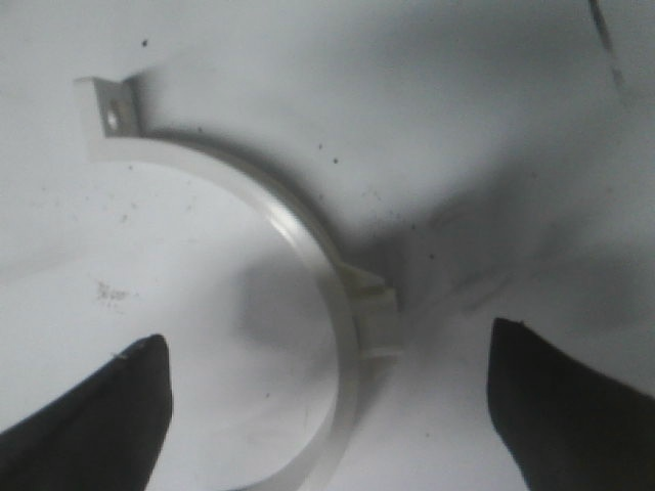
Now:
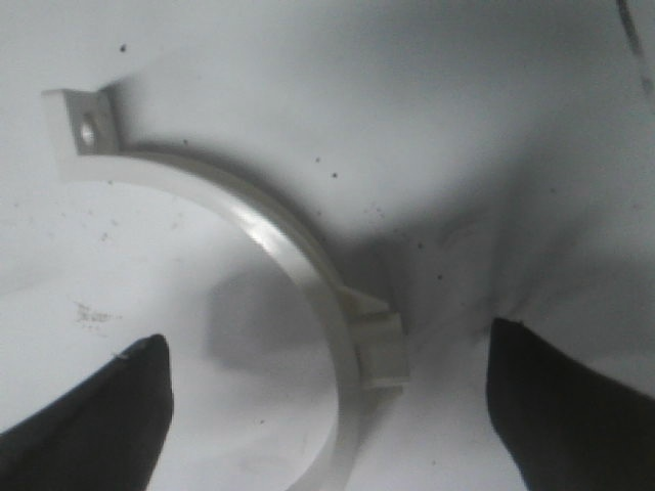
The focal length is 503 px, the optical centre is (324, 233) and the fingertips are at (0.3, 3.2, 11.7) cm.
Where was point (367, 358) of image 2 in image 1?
[365, 329]
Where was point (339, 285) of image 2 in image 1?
[339, 262]
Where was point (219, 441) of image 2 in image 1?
[228, 415]
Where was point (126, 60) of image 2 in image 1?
[147, 54]
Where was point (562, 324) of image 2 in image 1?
[546, 302]
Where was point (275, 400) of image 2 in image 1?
[281, 374]
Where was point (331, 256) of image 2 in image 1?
[331, 236]
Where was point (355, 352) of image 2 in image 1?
[354, 324]
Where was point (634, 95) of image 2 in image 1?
[606, 87]
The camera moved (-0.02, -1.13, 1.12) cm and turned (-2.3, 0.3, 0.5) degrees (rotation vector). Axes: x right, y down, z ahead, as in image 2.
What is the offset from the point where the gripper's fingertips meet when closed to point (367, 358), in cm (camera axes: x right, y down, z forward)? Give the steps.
Same point in image 1: (365, 329)
Lens distortion: small
Without the rotation = (365, 329) rotated by (2.3, -0.3, -0.5) degrees = (363, 308)
Parallax in y = 308 - 358 = -50 px
Pixels from centre = 308 - 233 = 75 px
Depth = (focal length * move down - pixels from centre * move ahead) / parallax = (503 * (-1.13) - 75 * 1.12) / (-50) = (-568.39 - 84) / (-50) = -652.39 / (-50) = 13.0 cm
Right of the camera = (x - centre x) * depth / focal length = (367 - 324) * 13.0 / 503 = 1.1 cm
Down from the camera = (y - centre y) * depth / focal length = (358 - 233) * 13.0 / 503 = 3.2 cm
Offset = (right, down, depth) - fingertips = (1.1, 3.2, 13.0) - (0.3, 3.2, 11.7) = (0.8, 0.0, 1.3) cm
Is that point where the fingertips would close? maybe
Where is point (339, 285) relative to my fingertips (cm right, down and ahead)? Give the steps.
Same point in image 1: (339, 262)
Lens distortion: small
Without the rotation = (339, 262) rotated by (2.3, -0.3, -0.5) degrees = (337, 242)
Parallax in y = 242 - 285 = -43 px
Pixels from centre = 242 - 233 = 9 px
Depth = (focal length * move down - pixels from centre * move ahead) / parallax = (503 * (-1.13) - 9 * 1.12) / (-43) = (-568.39 - 10.08) / (-43) = -578.47 / (-43) = 13.5 cm
Right of the camera = (x - centre x) * depth / focal length = (339 - 324) * 13.5 / 503 = 0.4 cm
Down from the camera = (y - centre y) * depth / focal length = (285 - 233) * 13.5 / 503 = 1.4 cm
Offset = (right, down, depth) - fingertips = (0.4, 1.4, 13.5) - (0.3, 3.2, 11.7) = (0.1, -1.8, 1.8) cm
Is that point where the fingertips would close? no
